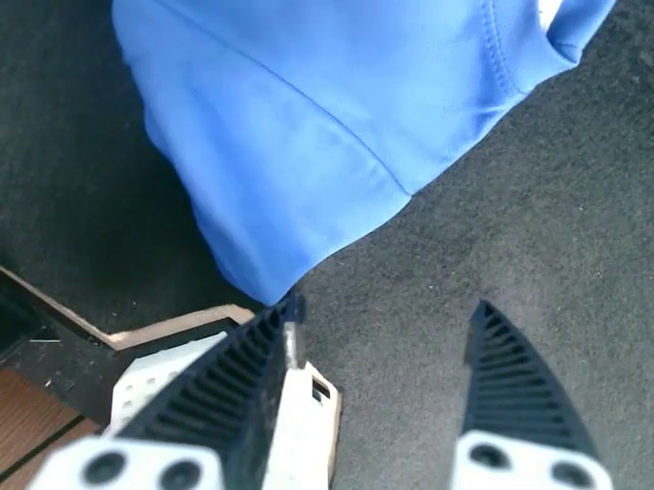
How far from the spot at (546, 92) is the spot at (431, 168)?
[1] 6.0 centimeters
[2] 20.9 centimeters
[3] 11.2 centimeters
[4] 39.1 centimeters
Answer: [1]
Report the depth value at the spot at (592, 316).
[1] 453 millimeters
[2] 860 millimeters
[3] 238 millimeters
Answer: [3]
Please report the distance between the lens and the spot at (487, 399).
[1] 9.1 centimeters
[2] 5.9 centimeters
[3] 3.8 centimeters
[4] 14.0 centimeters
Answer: [1]
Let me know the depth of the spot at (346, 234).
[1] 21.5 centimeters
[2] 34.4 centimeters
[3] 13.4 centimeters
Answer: [1]
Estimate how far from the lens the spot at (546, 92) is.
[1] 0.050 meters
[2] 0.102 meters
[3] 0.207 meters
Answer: [3]
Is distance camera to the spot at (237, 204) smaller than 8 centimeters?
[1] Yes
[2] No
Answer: [2]
